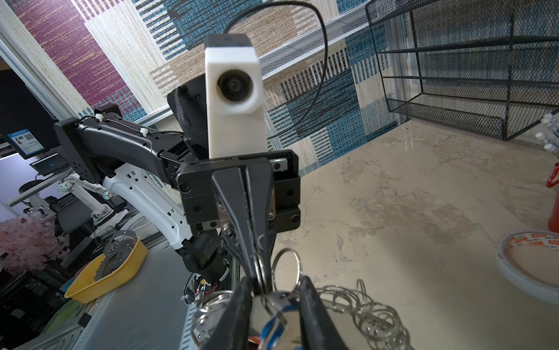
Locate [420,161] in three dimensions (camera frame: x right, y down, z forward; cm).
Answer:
(39.0, -2.8, 53.3)

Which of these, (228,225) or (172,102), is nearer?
(228,225)

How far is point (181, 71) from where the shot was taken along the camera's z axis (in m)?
0.606

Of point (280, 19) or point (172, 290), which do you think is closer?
point (172, 290)

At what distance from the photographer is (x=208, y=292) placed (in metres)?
0.477

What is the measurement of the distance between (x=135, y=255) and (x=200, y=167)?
762mm

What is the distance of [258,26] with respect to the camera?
592 millimetres

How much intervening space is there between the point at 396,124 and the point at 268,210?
0.849m

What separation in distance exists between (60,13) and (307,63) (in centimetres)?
68.7

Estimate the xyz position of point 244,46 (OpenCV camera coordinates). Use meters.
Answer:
(-0.020, -0.072, 0.120)

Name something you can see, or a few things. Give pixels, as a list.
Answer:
- blue tag [274,328]

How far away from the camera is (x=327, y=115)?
2.405 ft

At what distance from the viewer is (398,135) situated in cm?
67.2

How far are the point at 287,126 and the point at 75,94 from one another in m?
0.659

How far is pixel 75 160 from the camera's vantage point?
348 millimetres

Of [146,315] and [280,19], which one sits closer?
[146,315]

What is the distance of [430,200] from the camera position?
0.427 metres

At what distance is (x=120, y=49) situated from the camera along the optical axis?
0.563m
